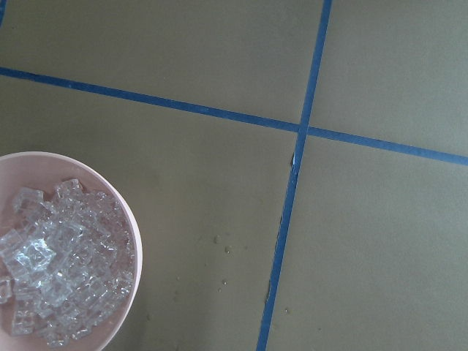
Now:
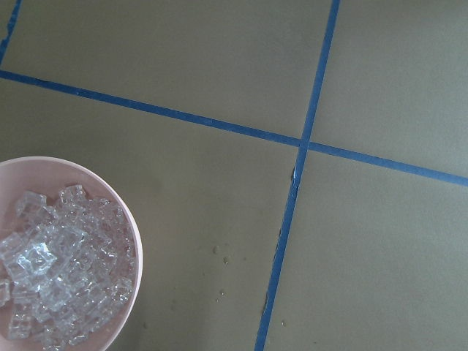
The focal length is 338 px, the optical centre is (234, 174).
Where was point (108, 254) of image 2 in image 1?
[108, 247]
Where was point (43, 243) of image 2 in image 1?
[41, 239]
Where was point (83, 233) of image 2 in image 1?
[81, 228]
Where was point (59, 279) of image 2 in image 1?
[59, 275]
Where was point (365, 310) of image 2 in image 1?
[370, 295]
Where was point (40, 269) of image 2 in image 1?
[39, 265]
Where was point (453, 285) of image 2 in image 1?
[458, 267]
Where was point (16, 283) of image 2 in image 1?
[16, 280]
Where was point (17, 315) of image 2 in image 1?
[19, 311]
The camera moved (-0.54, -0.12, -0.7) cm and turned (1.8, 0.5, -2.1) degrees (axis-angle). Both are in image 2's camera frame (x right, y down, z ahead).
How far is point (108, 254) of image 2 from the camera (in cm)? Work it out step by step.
Same point in image 1: (108, 247)
Lens distortion: small
Without the rotation = (108, 247) rotated by (-1.8, -0.5, 2.1) degrees = (101, 254)
Disparity in x = 101 - 108 = -7 px, too small to triangulate
Depth by eye: about 36.0 cm
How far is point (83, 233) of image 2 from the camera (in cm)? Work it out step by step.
Same point in image 1: (81, 228)
Lens distortion: small
Without the rotation = (81, 228) rotated by (-1.8, -0.5, 2.1) degrees = (75, 233)
Disparity in x = 75 - 83 = -8 px, too small to triangulate
Depth by eye: about 36.1 cm
